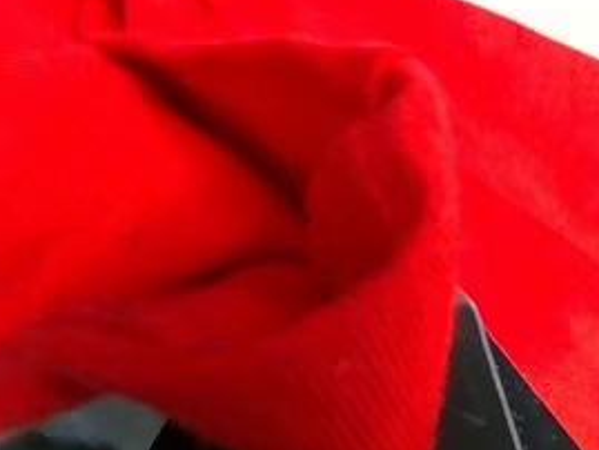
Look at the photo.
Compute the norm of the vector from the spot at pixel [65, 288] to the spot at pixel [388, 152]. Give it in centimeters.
Roughly 3 cm.

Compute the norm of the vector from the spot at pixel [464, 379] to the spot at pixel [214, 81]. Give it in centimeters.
Roughly 3 cm.

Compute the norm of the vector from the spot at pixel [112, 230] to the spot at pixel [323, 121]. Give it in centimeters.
Roughly 2 cm.

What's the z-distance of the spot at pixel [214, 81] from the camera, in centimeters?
Roughly 8 cm.

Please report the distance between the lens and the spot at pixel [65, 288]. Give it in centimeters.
Roughly 7 cm.

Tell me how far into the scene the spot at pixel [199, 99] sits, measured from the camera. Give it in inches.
Roughly 3 in.

